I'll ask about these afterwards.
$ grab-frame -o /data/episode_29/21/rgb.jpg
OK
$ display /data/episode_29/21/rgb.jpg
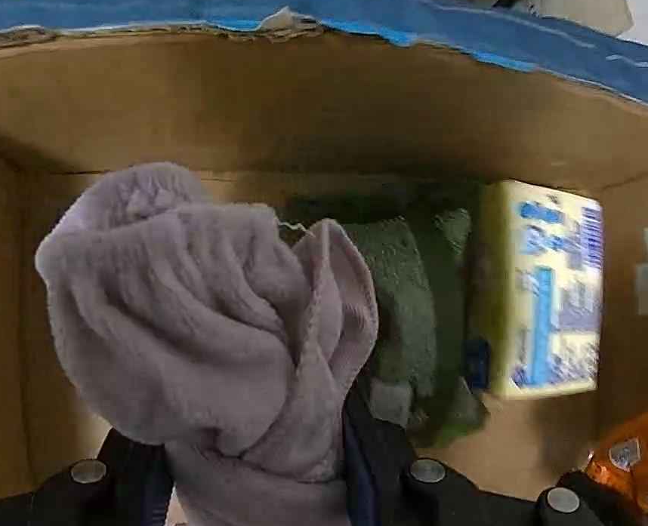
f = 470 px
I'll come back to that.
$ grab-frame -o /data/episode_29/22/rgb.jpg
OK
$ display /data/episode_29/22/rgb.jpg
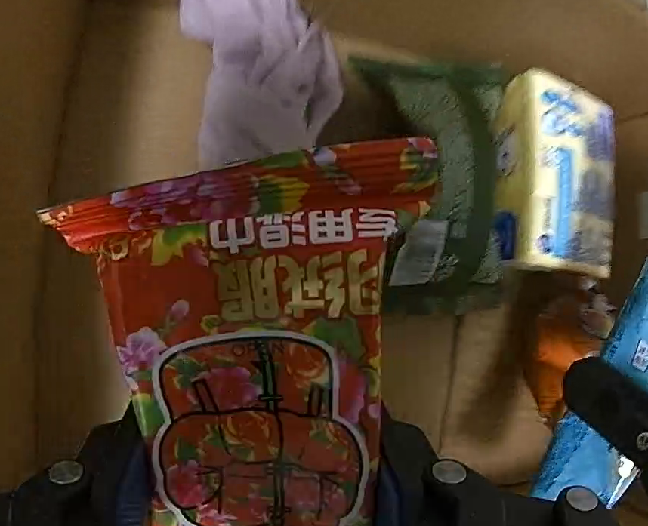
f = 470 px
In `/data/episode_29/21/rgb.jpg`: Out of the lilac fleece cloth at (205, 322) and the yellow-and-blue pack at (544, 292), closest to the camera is the lilac fleece cloth.
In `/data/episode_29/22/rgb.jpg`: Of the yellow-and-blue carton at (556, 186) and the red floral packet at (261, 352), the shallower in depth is the red floral packet.
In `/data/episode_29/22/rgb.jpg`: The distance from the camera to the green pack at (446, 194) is 6.8in.
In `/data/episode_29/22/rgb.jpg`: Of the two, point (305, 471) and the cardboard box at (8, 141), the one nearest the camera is point (305, 471).
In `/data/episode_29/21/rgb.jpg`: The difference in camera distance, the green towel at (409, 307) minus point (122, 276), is 3.6in.
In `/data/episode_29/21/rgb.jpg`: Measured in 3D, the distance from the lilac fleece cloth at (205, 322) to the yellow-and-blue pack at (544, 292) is 6.0in.
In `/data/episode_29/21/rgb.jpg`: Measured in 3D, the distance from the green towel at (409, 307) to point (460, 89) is 3.0in.
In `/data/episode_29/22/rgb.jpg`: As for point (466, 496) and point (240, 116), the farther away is point (240, 116).
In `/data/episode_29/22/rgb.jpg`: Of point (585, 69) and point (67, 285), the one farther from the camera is point (585, 69).
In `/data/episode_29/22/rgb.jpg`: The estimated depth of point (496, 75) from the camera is 8.0in.
